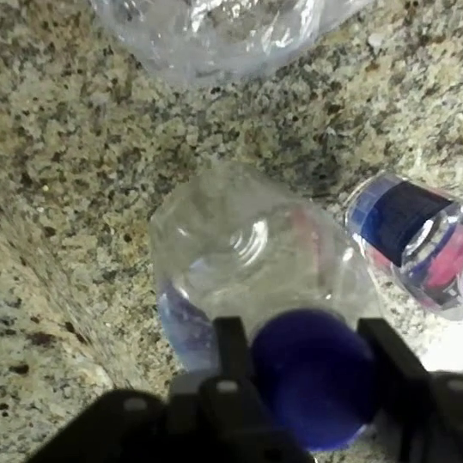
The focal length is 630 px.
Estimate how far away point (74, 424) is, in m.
0.114
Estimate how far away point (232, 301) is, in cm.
19.7
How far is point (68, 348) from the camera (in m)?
0.384
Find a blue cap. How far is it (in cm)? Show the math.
Position in the image: (309, 354)
Opposite edges: (264, 325), (364, 425)
Apparent span = sqrt((364 - 264)^2 + (425 - 325)^2) = 141 px
True span ≈ 3.4 cm
Distance from the camera = focal length * true span / apparent span = 630 * 3.4 / 141 = 15.2 cm
